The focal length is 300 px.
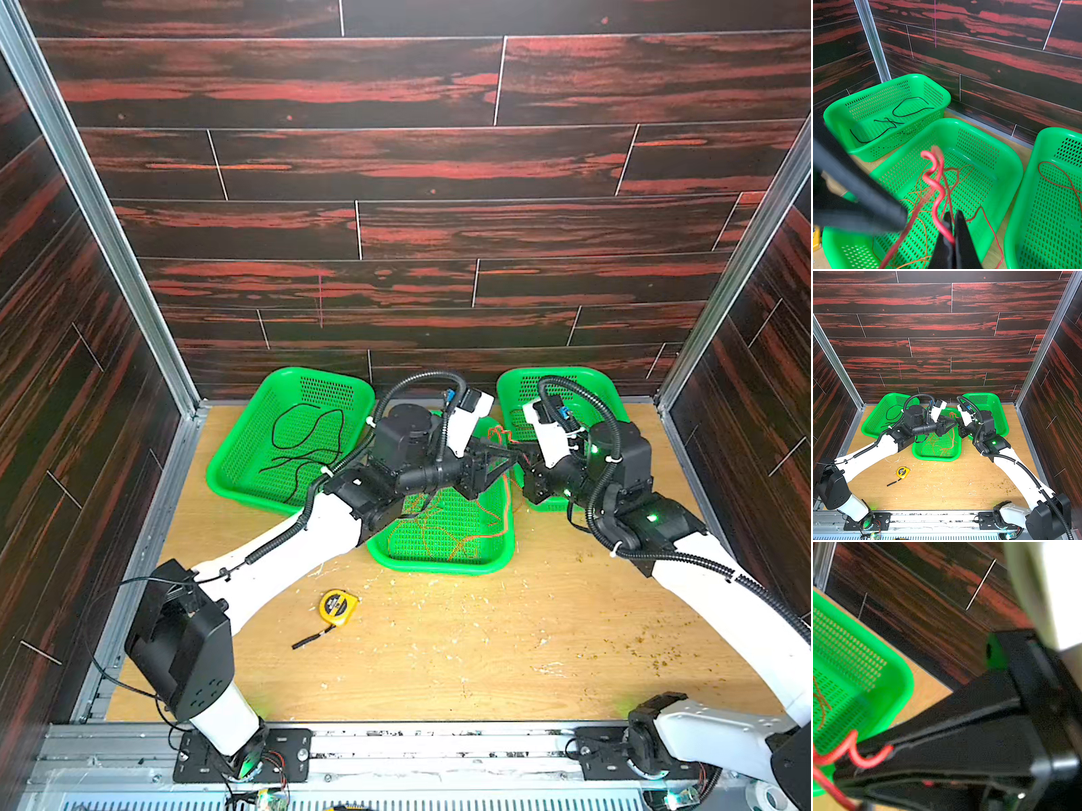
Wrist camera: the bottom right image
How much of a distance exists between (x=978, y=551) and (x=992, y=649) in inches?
17.69

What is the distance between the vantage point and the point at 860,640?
488mm

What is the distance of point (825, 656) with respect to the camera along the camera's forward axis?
0.52 m

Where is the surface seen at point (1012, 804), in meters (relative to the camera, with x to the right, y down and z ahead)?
(0.023, 0.043, 0.115)

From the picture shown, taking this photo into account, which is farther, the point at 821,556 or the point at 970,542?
the point at 821,556

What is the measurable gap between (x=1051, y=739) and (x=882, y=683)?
16.43 inches

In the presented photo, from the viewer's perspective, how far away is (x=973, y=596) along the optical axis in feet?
1.94

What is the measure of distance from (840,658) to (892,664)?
0.337 ft

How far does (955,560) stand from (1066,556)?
545 millimetres

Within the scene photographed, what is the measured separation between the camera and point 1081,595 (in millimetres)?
64

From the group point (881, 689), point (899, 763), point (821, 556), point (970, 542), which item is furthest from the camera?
point (821, 556)

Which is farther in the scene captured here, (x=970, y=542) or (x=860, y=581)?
(x=860, y=581)

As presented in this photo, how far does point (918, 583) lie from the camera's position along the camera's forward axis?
0.62m

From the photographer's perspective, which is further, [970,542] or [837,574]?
[837,574]

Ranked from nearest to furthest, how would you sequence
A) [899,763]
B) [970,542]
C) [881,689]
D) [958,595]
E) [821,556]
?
[899,763] < [881,689] < [970,542] < [958,595] < [821,556]

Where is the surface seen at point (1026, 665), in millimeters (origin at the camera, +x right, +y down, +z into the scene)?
(34, -5, 133)

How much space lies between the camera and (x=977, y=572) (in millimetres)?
564

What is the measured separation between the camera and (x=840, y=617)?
48.6 centimetres

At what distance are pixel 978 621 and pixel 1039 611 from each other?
0.55 m

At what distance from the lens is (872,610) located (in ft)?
2.29

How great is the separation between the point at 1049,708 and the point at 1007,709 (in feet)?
0.05

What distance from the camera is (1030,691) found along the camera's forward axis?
12.3cm

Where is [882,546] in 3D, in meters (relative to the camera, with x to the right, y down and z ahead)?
(-0.140, -0.263, 0.610)
